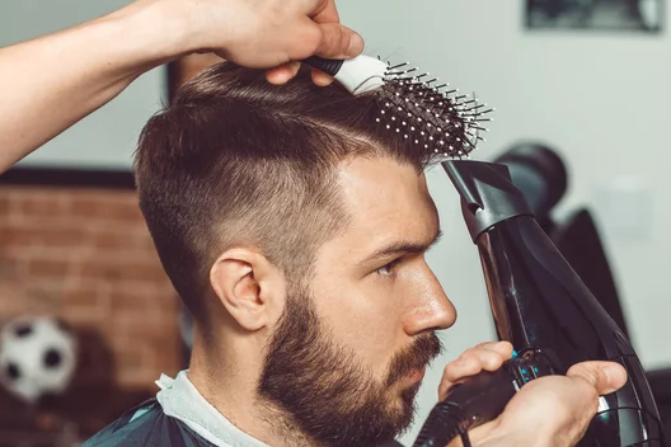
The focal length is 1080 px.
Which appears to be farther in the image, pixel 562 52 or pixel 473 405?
pixel 562 52

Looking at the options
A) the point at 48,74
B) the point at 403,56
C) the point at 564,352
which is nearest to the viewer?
the point at 48,74

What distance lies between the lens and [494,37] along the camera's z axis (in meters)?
3.35

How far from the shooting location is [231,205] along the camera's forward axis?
48.7 inches

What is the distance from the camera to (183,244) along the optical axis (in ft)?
4.19

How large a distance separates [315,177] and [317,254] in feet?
0.29

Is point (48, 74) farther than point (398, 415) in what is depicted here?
No

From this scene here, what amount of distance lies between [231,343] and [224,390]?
0.06 m

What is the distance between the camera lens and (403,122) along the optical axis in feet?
4.12

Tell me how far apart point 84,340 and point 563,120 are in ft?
5.94

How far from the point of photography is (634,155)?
11.0ft

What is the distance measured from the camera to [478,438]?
993 millimetres

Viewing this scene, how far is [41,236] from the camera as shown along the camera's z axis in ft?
12.5

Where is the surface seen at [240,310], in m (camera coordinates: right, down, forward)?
(-0.11, 0.10, 1.24)

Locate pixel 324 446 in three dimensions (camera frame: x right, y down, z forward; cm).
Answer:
(-1, 27, 129)

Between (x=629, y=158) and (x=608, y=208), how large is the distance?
171mm

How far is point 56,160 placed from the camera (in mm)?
3763

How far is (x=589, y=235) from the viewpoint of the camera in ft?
6.89

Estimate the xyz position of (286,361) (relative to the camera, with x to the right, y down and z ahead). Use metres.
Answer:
(-0.06, 0.16, 1.26)

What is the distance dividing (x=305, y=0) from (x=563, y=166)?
3.80 ft

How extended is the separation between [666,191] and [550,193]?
153 centimetres

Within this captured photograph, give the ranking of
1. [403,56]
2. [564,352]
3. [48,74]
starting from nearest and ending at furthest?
[48,74], [564,352], [403,56]

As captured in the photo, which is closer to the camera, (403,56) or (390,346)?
(390,346)
